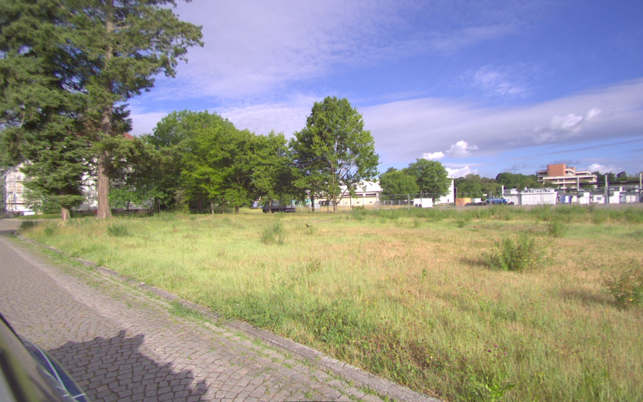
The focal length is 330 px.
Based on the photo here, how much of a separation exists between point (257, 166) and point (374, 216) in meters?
16.9

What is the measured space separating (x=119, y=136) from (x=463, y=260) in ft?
88.1

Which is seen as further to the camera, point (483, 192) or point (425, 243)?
point (483, 192)

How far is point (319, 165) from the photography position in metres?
32.4

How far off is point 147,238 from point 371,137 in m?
22.5

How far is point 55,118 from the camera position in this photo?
25.6 metres

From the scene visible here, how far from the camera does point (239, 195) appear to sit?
41.1 meters

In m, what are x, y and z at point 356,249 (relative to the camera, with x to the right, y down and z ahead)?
(1.30, 1.55, 10.75)

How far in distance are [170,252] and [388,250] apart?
22.0 ft

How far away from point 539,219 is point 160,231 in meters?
21.1

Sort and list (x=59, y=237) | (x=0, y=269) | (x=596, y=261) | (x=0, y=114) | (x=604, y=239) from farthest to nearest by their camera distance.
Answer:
(x=0, y=114), (x=59, y=237), (x=604, y=239), (x=0, y=269), (x=596, y=261)

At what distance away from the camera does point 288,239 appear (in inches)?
524

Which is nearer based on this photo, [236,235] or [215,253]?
[215,253]

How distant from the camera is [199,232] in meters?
16.7

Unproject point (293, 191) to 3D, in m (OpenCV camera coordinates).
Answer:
(-2.39, -0.82, 34.22)

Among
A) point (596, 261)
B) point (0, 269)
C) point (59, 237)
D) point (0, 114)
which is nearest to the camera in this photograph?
point (596, 261)

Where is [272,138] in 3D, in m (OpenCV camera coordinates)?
(-5.44, -7.33, 40.83)

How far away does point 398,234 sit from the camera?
46.6 ft

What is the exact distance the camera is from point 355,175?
33167 millimetres

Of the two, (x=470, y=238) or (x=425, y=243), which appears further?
(x=470, y=238)

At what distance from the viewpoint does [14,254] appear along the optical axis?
1204cm

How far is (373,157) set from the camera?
3122 centimetres

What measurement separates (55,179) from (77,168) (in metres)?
1.97
